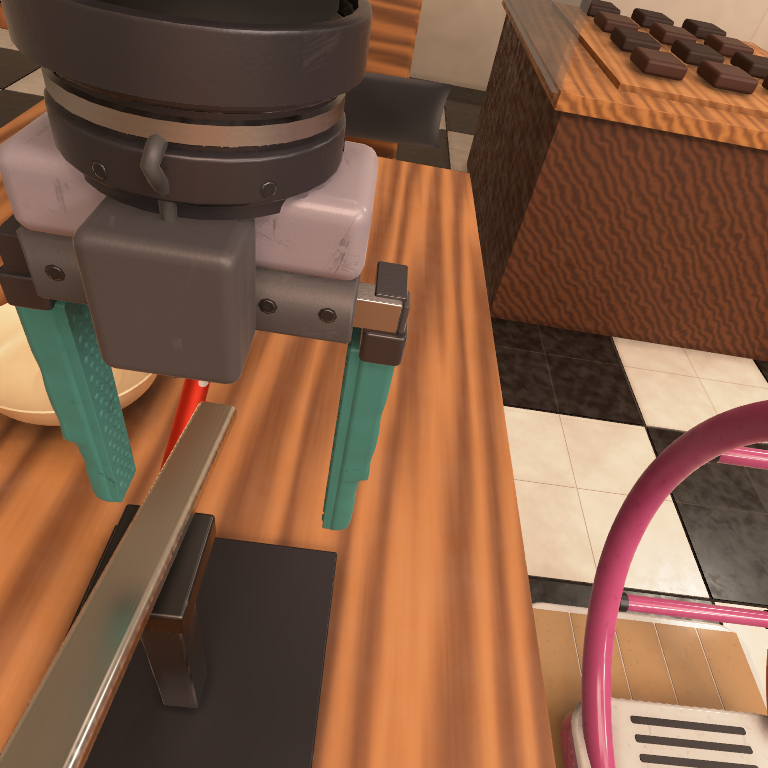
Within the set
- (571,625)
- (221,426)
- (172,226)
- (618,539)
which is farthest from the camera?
(571,625)

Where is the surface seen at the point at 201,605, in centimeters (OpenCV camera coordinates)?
(-14.3, 17.3, 44.0)

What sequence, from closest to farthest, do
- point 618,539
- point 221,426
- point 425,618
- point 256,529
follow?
point 221,426 → point 425,618 → point 256,529 → point 618,539

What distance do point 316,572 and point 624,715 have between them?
0.79m

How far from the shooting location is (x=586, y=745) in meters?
0.92

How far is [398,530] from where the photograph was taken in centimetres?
53.6

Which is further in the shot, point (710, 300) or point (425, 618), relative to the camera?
point (710, 300)

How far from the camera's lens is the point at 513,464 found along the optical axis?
1669mm

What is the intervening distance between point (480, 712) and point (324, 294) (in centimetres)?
41.3

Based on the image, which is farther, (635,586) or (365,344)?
(635,586)

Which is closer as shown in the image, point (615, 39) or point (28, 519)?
point (28, 519)

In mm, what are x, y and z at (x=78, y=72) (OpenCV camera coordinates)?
(-51, -52, 93)

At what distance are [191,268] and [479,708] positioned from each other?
0.44 m

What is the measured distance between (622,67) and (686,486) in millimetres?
1367

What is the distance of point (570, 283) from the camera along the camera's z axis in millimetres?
2065

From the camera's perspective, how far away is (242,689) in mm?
403

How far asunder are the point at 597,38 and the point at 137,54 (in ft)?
8.34

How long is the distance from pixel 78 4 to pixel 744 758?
4.179ft

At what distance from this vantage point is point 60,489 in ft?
1.68

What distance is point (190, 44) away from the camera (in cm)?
8.9

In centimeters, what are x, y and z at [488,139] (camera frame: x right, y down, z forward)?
(50.0, -117.0, 269.5)

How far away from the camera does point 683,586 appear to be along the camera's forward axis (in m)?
1.46

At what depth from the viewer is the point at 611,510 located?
1.60m
